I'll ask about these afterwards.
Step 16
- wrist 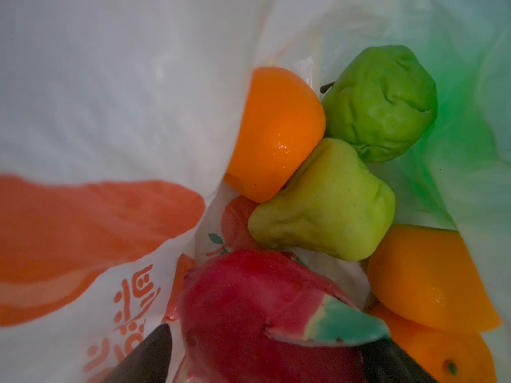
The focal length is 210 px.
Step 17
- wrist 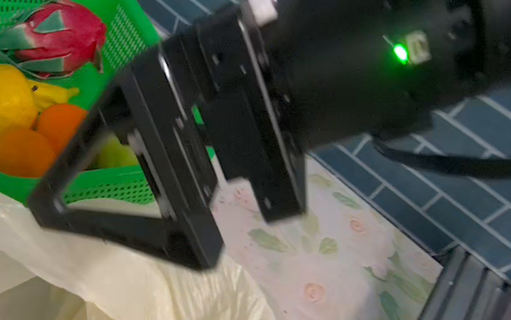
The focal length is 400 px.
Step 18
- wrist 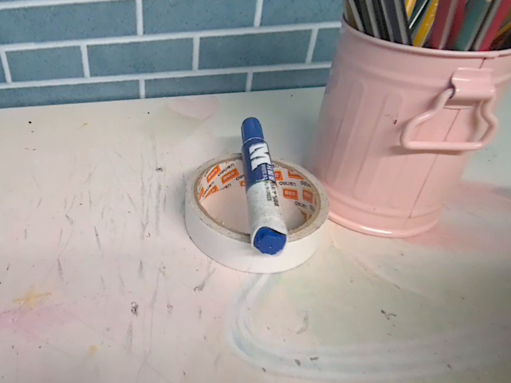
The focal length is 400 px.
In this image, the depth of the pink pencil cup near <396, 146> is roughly 27 cm.
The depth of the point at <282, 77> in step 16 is 11 cm.
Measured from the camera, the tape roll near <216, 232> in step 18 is 26 cm away.
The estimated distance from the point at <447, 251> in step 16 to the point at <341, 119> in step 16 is 9 cm.
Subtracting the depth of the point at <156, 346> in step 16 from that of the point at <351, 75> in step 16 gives 5 cm.
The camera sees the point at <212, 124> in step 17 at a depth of 13 cm.
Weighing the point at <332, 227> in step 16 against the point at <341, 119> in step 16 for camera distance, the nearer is the point at <332, 227> in step 16.
